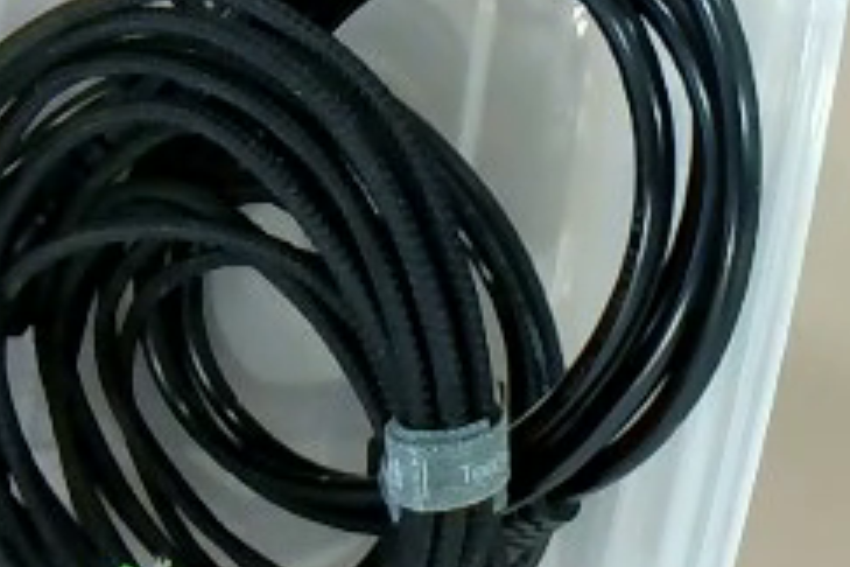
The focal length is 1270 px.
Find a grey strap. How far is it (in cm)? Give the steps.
Location: (438, 470)
Edge pixels: (378, 471), (508, 462)
Apparent span = √((508 − 378)² + (471 − 462)²) = 130 px
Physical span ≈ 2.1 cm
Depth = focal length × physical span / apparent span = 1270 × 2.1 / 130 = 20.5 cm
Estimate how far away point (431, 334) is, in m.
0.203
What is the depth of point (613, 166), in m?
0.284
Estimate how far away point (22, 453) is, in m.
0.246
